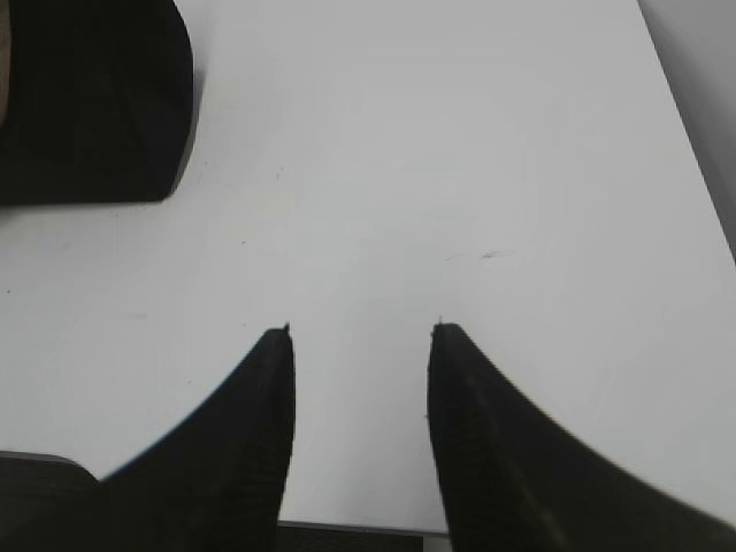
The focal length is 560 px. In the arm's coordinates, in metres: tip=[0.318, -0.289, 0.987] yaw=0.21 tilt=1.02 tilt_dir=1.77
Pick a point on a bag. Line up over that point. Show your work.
Bag: at (93, 104)
Where the gripper would land: (349, 540)
Error right in the image ≈ -0.164 m
Error up in the image ≈ 0.236 m
Image right, in the arm's axes = (cos(yaw), sin(yaw)) = (cos(0.21), sin(0.21)) = (0.978, 0.208)
Image up, in the arm's axes = (-sin(yaw), cos(yaw)) = (-0.208, 0.978)
Move = error right × image right + error up × image up = -0.164 × (0.978, 0.208) + 0.236 × (-0.208, 0.978) = (-0.209, 0.197) m
New position = tip + move = (0.318, -0.289) + (-0.209, 0.197) = (0.109, -0.092) m
Distance to move = √((-0.209)² + 0.197²) = 0.287 m
Lined up before the move (within 0.02 m)? 0.287 ≥ 0.02, so no
